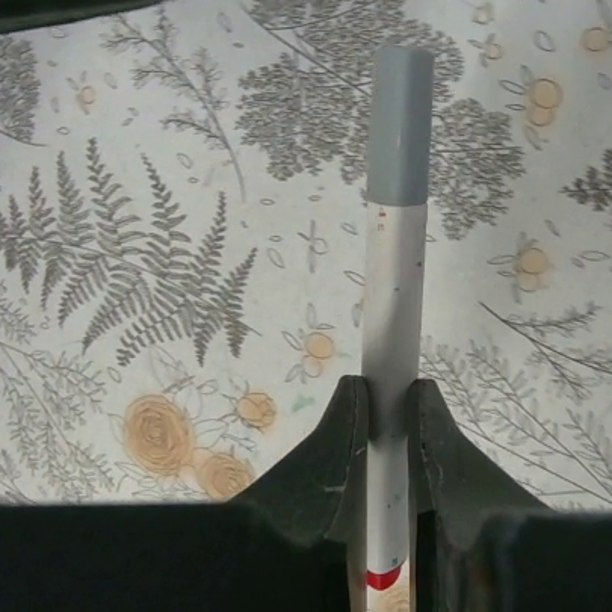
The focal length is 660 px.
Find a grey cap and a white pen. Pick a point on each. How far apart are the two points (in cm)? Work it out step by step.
Grey cap: pixel (401, 120), depth ≈ 12.6 cm
White pen: pixel (405, 64), depth ≈ 12.4 cm
Difference across the image ≈ 1.0 cm
Depth difference = 12.6 − 12.4 = 0.2 cm
Total distance = √(difference across the image² + depth difference²) = √(1.0² + 0.2²) = 1.0 cm
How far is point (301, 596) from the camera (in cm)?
4.7
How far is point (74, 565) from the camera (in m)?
0.03
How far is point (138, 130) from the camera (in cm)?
28.8
